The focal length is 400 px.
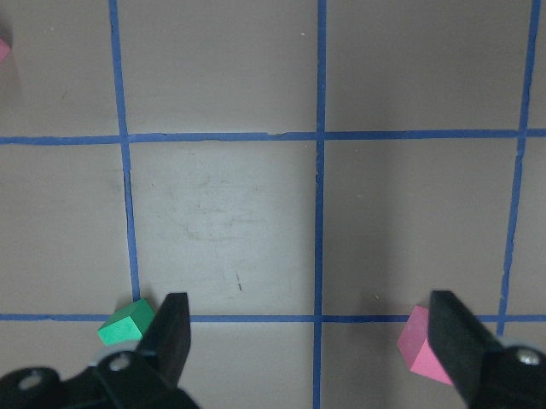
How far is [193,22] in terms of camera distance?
0.456 metres

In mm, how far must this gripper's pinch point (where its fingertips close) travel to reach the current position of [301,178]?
337

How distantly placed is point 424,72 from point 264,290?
1.080ft

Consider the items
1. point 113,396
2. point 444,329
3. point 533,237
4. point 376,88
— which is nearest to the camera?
point 113,396

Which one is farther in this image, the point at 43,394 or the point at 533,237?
the point at 533,237

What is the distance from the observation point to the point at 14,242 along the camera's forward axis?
0.513 meters

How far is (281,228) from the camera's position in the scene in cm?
50.2

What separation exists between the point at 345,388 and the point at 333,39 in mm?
450

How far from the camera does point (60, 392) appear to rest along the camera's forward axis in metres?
0.095

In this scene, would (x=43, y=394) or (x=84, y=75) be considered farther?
(x=84, y=75)

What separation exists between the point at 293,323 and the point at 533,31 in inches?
17.77

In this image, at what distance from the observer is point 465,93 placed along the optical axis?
46.4cm

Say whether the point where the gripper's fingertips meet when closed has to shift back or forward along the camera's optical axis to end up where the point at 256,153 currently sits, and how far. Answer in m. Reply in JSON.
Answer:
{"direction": "forward", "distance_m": 0.325}

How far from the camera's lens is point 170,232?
50.6 centimetres

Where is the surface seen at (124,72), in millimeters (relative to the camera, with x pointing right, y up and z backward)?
(-183, 155, -469)

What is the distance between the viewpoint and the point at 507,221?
0.492 metres

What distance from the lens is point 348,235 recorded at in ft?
1.645

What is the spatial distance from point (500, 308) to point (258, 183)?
35.2 centimetres

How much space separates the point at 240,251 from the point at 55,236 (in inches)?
9.39

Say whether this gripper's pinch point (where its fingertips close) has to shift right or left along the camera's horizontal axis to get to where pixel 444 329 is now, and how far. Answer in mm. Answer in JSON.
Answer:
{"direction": "right", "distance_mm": 42}

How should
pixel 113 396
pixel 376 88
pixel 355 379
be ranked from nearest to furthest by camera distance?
1. pixel 113 396
2. pixel 376 88
3. pixel 355 379

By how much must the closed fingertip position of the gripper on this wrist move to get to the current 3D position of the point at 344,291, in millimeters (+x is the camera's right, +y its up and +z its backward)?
(72, -76, -357)

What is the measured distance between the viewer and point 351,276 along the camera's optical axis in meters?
0.512

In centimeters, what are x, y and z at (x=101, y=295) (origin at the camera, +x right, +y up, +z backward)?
(-23.5, -12.1, -52.5)

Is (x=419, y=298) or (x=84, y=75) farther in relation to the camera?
(x=419, y=298)

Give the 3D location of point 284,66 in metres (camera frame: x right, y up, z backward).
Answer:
(0.005, 0.159, -0.463)

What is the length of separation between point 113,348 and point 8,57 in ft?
1.205
